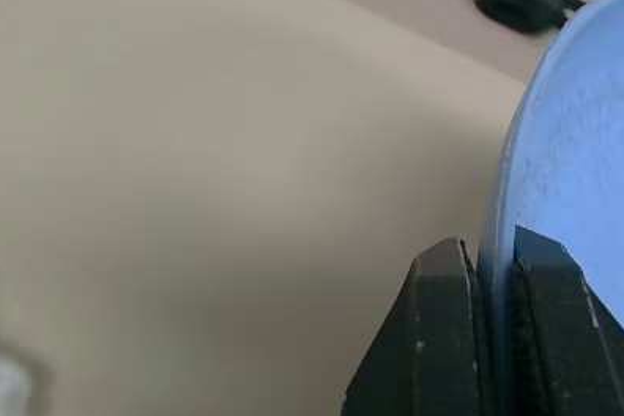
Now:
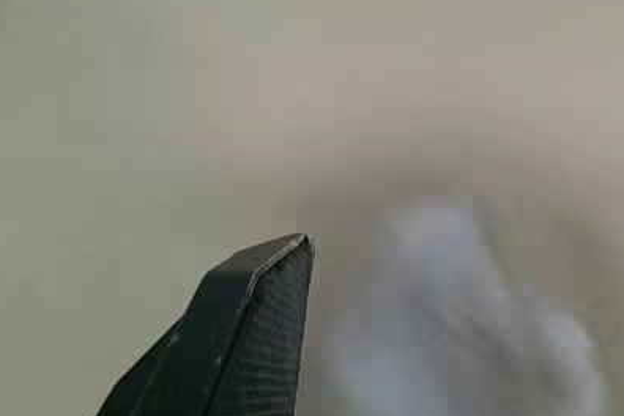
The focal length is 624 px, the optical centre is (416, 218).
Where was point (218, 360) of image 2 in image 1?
on the gripper
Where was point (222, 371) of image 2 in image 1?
on the gripper
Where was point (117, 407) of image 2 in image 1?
on the gripper
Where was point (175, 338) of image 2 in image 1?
on the gripper
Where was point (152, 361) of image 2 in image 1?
on the gripper
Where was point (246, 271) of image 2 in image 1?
on the gripper
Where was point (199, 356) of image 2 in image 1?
on the gripper
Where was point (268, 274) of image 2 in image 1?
on the gripper
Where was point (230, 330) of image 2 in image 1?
on the gripper
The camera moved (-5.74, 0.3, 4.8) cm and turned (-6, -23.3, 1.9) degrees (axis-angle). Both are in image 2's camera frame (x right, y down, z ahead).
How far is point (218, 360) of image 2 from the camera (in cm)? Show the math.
Match in image 1: it moves with the camera, so can't triangulate
Depth ≈ 6.4 cm
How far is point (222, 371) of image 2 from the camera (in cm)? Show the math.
Match in image 1: it moves with the camera, so can't triangulate
Depth ≈ 6.4 cm
